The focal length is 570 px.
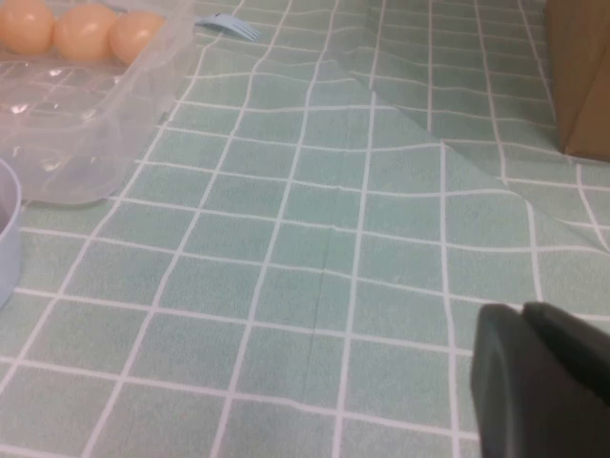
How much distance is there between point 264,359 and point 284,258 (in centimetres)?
6.6

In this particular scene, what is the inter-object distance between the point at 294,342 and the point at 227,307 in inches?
1.51

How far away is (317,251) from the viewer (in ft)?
1.029

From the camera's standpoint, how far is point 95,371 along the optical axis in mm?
253

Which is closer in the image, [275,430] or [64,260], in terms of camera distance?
[275,430]

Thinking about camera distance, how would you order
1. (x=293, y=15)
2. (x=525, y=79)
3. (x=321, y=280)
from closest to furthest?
(x=321, y=280), (x=525, y=79), (x=293, y=15)

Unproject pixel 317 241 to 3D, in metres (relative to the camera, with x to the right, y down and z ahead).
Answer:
(0.011, 0.004, 0.320)

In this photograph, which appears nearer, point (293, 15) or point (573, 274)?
point (573, 274)

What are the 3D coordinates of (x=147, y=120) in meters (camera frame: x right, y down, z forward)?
(-0.096, -0.074, 0.372)

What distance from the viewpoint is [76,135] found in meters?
0.293

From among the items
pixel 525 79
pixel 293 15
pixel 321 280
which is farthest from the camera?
pixel 293 15

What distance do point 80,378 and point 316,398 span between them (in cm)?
10.2

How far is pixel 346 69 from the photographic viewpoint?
0.482 m

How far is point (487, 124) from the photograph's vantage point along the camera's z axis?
425mm

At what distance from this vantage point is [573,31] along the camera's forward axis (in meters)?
0.435

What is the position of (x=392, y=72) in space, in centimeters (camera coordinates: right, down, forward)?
(7.9, -13.6, 48.2)

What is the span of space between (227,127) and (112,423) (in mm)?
230

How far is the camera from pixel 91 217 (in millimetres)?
328

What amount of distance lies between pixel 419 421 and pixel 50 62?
38.6 centimetres

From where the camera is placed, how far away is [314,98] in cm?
43.7

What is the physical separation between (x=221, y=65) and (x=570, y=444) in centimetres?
44.4

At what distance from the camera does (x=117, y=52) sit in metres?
0.439

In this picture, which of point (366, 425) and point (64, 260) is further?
point (64, 260)
